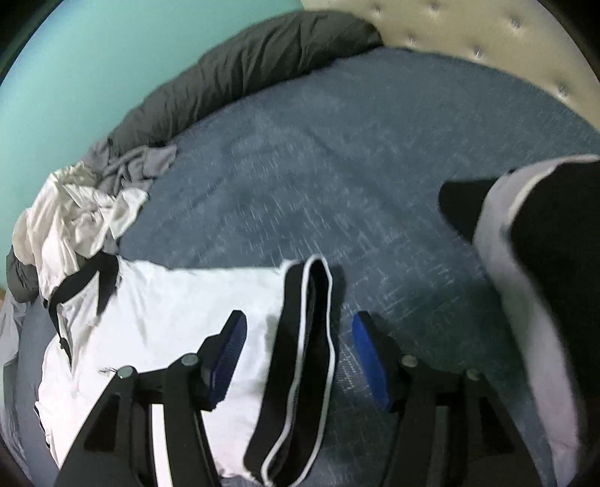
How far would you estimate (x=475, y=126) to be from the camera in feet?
0.492

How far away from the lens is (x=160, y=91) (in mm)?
398

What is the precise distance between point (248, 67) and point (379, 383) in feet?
1.909

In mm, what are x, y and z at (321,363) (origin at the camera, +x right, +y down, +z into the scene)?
(12, 56, 111)

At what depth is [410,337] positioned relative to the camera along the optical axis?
0.343 feet

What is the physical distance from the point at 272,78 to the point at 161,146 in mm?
311

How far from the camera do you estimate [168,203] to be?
296 millimetres

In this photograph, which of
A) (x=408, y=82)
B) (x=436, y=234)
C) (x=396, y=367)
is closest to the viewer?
(x=396, y=367)

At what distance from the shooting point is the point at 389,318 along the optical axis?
11.6 centimetres

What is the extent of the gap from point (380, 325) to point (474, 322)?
5.3 centimetres

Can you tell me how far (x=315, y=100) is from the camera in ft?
1.014

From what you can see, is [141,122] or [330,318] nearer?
[330,318]

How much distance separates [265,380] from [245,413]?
0.024 meters

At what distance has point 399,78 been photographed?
0.245 m

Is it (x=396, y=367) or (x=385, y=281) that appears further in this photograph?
(x=385, y=281)

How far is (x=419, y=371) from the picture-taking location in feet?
0.216

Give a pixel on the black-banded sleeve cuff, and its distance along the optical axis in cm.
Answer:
[300, 359], 10.8 cm

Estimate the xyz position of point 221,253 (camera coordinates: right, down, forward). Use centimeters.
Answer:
(-6.6, -0.2, 19.4)
